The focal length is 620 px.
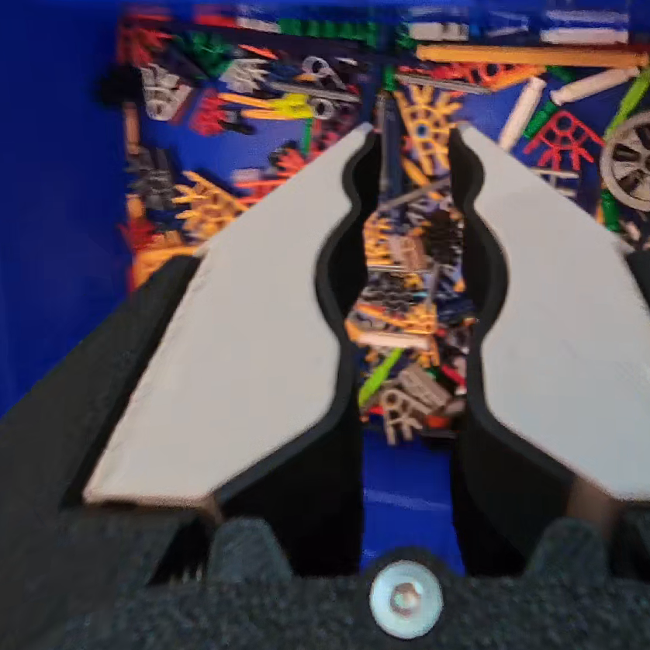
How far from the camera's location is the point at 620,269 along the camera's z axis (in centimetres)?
8.6

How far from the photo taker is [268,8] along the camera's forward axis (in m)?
0.226

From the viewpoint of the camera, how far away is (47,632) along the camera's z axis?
0.207 ft

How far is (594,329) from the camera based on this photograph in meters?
0.079

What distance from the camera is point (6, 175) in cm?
25.8

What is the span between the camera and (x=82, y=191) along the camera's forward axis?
0.292 m

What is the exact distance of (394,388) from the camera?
29.5 centimetres

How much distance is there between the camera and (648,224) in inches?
8.45

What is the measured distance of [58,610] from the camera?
0.211ft
